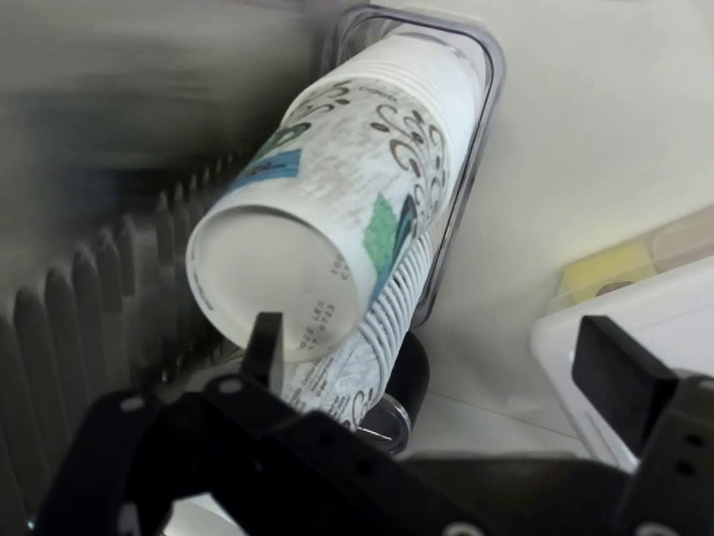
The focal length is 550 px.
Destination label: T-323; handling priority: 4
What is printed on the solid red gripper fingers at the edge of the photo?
The gripper fingers are black rather than red, and no printing is visible on them.

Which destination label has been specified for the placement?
The specified destination label is T-323.

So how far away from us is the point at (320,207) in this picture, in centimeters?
16.5 cm

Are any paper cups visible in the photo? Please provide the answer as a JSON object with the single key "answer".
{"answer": "yes"}

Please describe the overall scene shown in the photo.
The photo looks past the black parts of a gripper toward stacked, patterned paper cups associated with a clear plastic holder. The cups bear swirling designs with green and blue accents. A pale surface lies to the right, with a yellow item and a white object near the edge, while a grey, ridged surface appears to the left.

